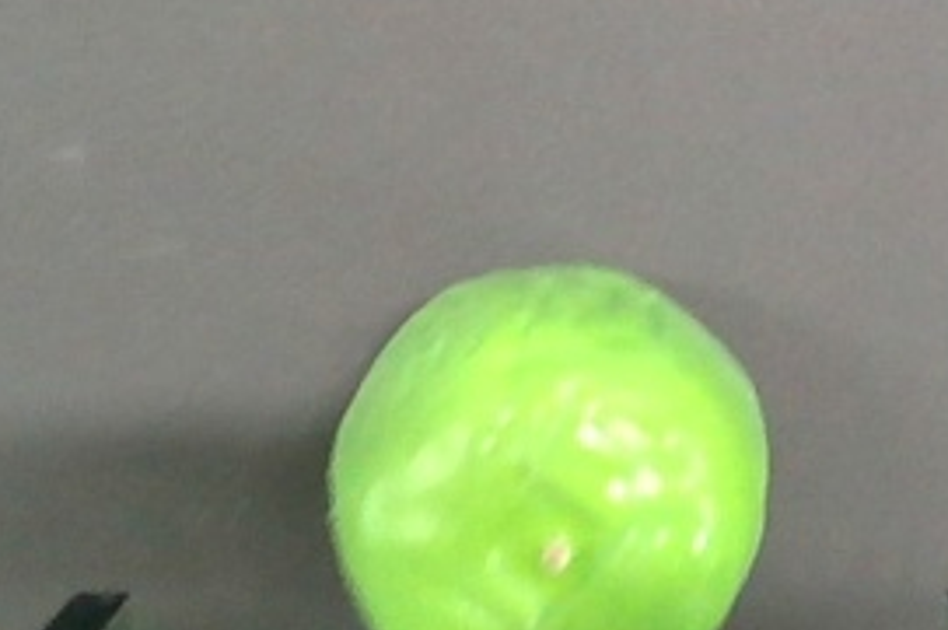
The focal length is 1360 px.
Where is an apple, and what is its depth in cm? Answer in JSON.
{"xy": [550, 495], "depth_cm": 20.0}
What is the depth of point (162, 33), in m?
0.26
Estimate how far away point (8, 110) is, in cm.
25.8
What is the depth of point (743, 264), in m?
0.27
